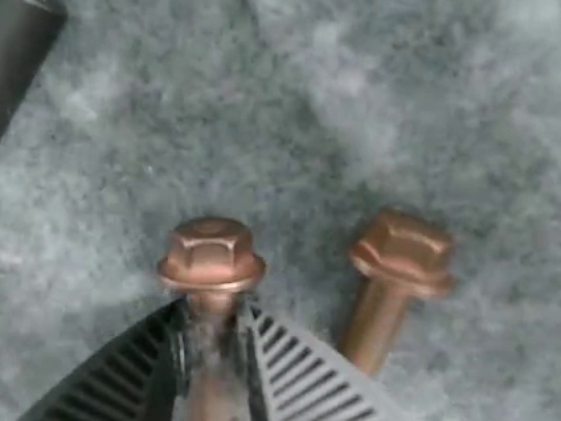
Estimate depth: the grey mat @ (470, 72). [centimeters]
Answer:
10.9 centimeters
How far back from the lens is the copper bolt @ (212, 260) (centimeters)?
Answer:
10.5 centimeters
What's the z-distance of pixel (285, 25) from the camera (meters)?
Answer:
0.110 meters
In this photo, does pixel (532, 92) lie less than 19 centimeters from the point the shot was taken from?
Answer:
Yep
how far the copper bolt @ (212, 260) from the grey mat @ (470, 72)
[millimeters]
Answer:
56 millimeters
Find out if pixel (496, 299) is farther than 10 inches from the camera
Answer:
Nope
